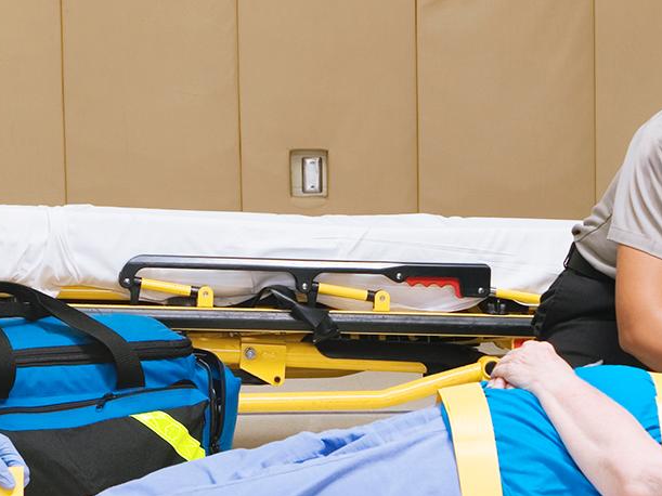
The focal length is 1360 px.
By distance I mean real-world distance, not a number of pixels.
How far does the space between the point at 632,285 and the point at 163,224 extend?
93cm

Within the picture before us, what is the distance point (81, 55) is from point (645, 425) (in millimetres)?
3658

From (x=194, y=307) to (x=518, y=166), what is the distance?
110 inches

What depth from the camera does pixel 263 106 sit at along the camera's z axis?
16.3ft

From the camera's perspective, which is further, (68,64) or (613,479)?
(68,64)

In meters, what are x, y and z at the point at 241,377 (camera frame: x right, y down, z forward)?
(-0.19, 0.27, 2.79)

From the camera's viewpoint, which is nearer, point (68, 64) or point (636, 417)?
point (636, 417)

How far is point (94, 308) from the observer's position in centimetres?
251

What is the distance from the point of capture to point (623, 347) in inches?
79.4

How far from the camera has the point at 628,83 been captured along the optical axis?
510 centimetres

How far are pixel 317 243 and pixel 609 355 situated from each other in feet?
2.05

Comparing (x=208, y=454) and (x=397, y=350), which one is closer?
(x=208, y=454)

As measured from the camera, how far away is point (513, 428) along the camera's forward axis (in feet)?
4.90

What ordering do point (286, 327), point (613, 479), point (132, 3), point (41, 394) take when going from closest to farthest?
point (613, 479) < point (41, 394) < point (286, 327) < point (132, 3)

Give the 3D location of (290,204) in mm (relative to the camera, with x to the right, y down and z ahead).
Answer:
(-151, -161, 5013)

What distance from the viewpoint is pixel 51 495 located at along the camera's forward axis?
5.80 ft

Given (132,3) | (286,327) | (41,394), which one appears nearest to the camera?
(41,394)

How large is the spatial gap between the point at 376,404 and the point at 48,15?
2824 mm

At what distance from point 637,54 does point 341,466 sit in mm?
3905

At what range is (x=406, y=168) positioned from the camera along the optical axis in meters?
5.05

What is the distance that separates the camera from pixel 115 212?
256cm

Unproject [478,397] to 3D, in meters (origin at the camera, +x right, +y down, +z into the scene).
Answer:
(0.16, 0.16, 1.52)

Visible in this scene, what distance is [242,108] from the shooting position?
4.96m
